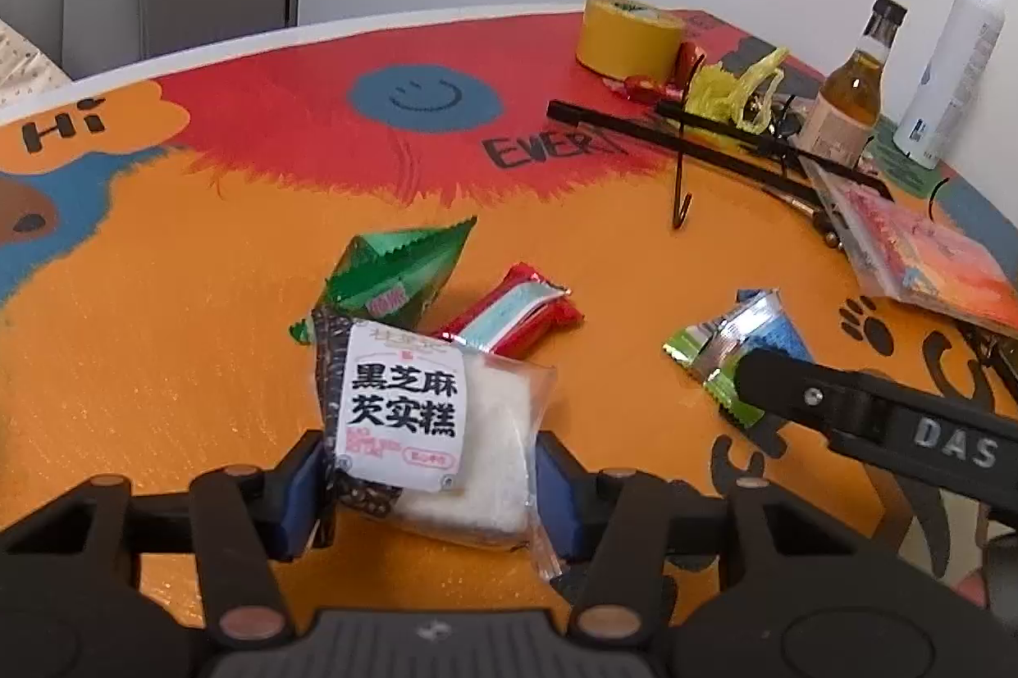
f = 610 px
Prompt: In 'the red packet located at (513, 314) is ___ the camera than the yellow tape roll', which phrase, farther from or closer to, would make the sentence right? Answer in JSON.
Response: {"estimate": "closer to"}

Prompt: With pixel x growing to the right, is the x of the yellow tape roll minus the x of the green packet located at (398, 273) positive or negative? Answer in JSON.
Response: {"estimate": "positive"}

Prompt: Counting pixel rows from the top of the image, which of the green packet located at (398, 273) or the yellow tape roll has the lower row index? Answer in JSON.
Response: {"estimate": "the yellow tape roll"}

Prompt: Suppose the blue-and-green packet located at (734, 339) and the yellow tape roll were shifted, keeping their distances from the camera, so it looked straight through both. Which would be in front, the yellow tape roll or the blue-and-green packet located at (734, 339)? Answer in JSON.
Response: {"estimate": "the blue-and-green packet"}

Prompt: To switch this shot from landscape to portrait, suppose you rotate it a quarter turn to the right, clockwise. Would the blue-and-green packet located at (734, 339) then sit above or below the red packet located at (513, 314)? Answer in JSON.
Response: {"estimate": "below"}

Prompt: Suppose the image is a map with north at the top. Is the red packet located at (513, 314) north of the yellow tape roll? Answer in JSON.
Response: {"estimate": "no"}

